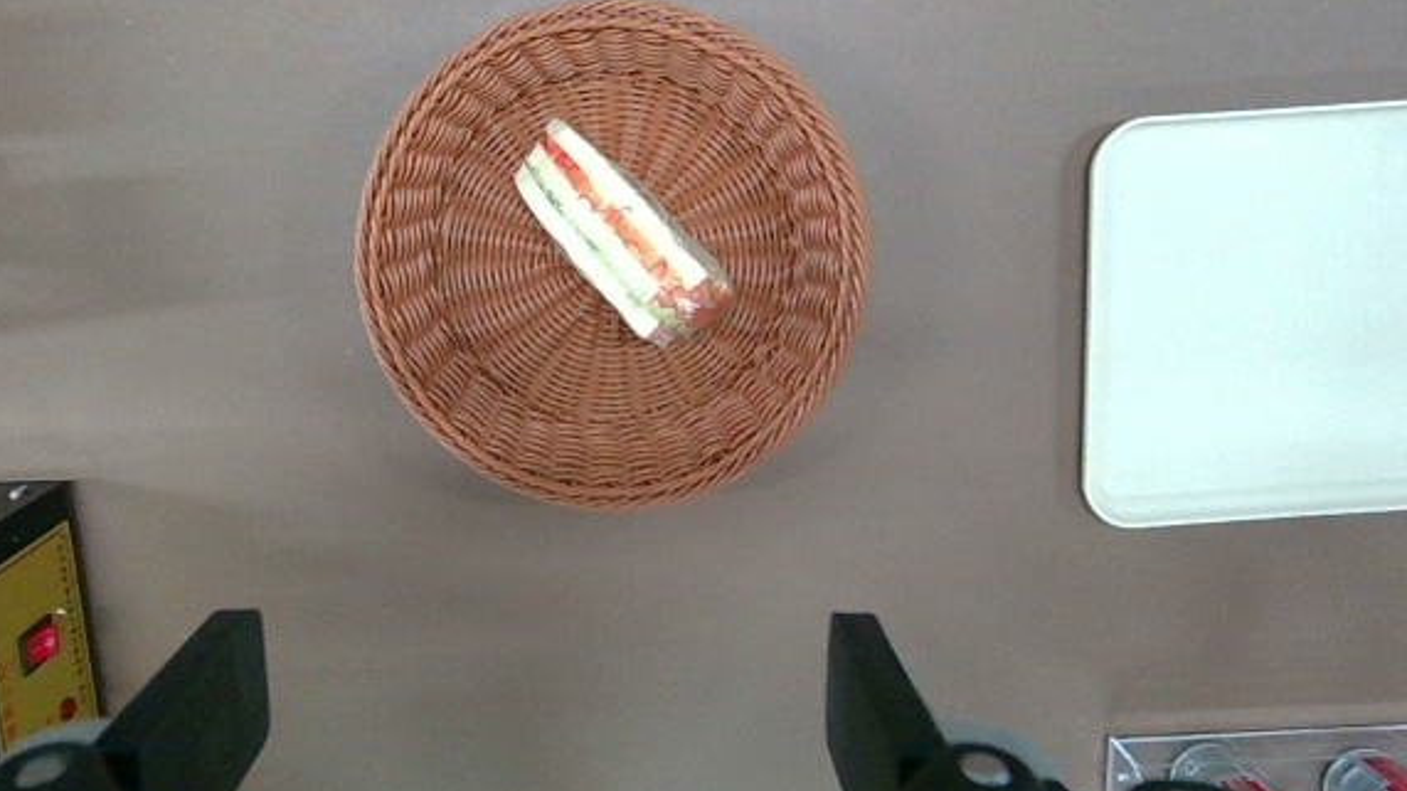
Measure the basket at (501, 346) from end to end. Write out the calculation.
Physical size: about 29.0 cm
Edges: (433, 433), (792, 74)
Size in the image = sqrt((792 - 433)^2 + (433 - 74)^2) = 508 px
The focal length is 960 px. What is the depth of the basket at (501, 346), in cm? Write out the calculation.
Distance = focal length * physical size / size in the image = 960 * 29.0 / 508 = 54.8 cm
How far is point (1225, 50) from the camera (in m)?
0.577
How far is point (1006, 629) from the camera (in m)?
0.648
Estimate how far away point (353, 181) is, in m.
0.591
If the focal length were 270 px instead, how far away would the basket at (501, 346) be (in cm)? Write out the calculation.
Distance = focal length * physical size / size in the image = 270 * 29.0 / 508 = 15.4 cm
